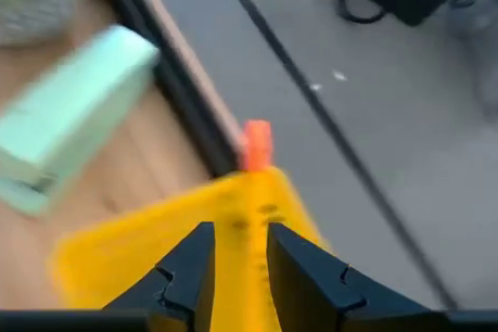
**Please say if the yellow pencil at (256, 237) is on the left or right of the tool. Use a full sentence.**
Relative to my fingers, the yellow pencil at (256, 237) is on my right.

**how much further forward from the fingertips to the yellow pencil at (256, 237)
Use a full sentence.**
For the fingertips to be even with the yellow pencil at (256, 237), the arm must advance 64 mm.

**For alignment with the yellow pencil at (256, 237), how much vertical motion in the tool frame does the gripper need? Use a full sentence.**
Seen from the wrist camera, the yellow pencil at (256, 237) sits off the gripper axis vertically, at 38 mm down.

